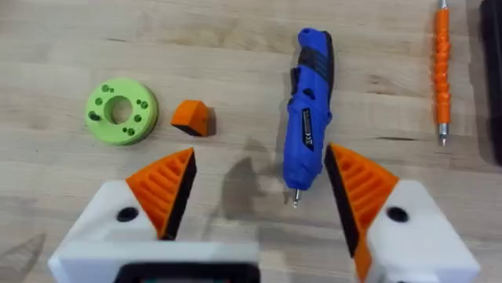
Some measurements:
1. Would the green disc go between two walls 7 cm apart?
(A) No
(B) Yes
(A)
2. For a two-finger grasp, how wide is the blue screwdriver?
(A) 5.2 cm
(B) 2.8 cm
(A)
3. In this picture, how far from the camera is the blue screwdriver?
(A) 13.6 cm
(B) 57.4 cm
(C) 22.0 cm
(D) 35.5 cm
(D)
4. The green disc is how far from the camera?
(A) 12.8 cm
(B) 18.2 cm
(C) 36.9 cm
(D) 25.9 cm
(C)
5. Along its longest axis, how long is the blue screwdriver?
(A) 47.1 cm
(B) 30.8 cm
(C) 20.1 cm
(C)
